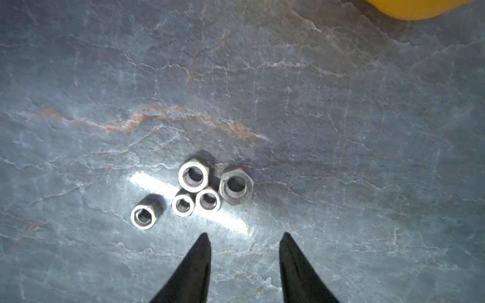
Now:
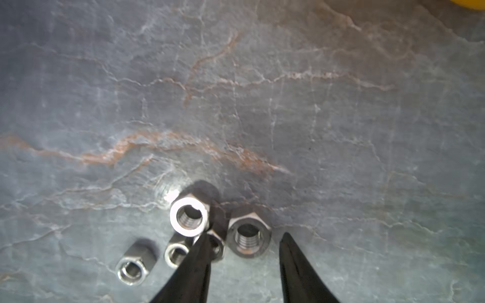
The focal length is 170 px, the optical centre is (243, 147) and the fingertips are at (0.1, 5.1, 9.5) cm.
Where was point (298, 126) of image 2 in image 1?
[275, 103]
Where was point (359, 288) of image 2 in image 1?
[324, 235]
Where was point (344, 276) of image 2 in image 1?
[312, 224]
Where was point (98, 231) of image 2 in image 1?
[115, 188]
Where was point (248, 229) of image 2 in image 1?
[237, 186]
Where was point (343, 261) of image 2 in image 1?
[311, 212]
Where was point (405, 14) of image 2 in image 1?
[352, 21]
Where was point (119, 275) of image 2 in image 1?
[133, 219]
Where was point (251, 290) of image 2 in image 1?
[239, 236]
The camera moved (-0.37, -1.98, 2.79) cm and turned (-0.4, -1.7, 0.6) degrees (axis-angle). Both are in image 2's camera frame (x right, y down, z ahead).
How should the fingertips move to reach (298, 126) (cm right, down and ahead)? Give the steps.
Same point in image 1: (275, 103)
Lens distortion: small, but non-square pixels can throw off triangulation
Depth ≈ 9.3 cm
Right of the camera = (x - centre x) × depth / focal length = (298 - 243) × 9.3 / 170 = 3.0 cm
Down from the camera = (y - centre y) × depth / focal length = (126 - 147) × 9.3 / 170 = -1.1 cm
Offset = (right, down, depth) - fingertips = (3.0, -1.1, 9.3) - (0.1, 5.1, 9.5) = (2.9, -6.2, -0.2) cm
Between the fingers? no
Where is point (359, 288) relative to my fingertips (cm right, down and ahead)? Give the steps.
Same point in image 1: (324, 235)
Lens distortion: small
Without the rotation = (324, 235) rotated by (0.4, 1.7, -0.6) degrees = (331, 234)
Shift in y = 234 - 288 = -54 px
Pixels from centre = 234 - 147 = 87 px
Depth = (focal length × move down - pixels from centre × move ahead) / shift = (170 × (-1.98) - 87 × 2.79) / (-54) = (-336.6 - 242.73) / (-54) = -579.33 / (-54) = 10.7 cm
Right of the camera ≈ 7.3 cm
Down from the camera ≈ 8.3 cm
Offset = (right, down, depth) - fingertips = (7.3, 8.3, 10.7) - (0.1, 5.1, 9.5) = (7.2, 3.2, 1.2) cm
Between the fingers? no
